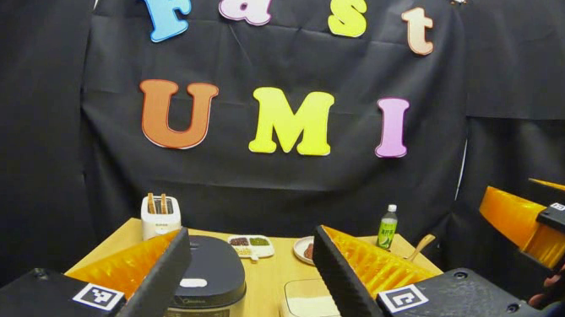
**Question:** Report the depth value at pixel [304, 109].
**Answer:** Around 41.7 inches.

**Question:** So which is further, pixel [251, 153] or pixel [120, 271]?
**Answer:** The more distant is pixel [251, 153].

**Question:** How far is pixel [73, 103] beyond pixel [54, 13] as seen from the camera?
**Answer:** 9.6 inches behind.

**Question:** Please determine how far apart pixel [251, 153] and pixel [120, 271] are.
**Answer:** The distance is about 38.0 inches.

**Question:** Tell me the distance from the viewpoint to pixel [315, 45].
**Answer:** It's 39.5 inches away.

